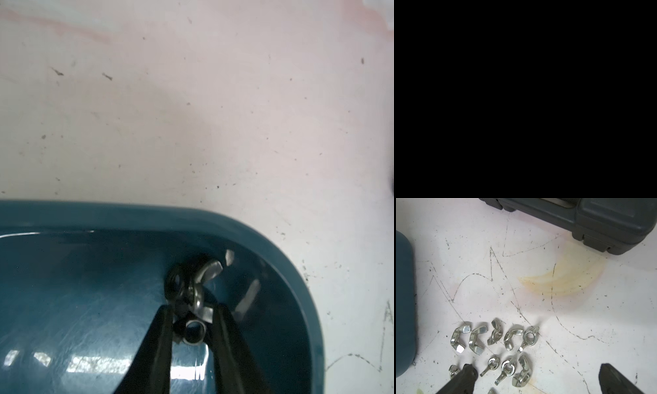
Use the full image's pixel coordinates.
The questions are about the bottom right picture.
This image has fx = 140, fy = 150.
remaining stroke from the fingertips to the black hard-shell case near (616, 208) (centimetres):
7.7
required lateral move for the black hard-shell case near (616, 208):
right
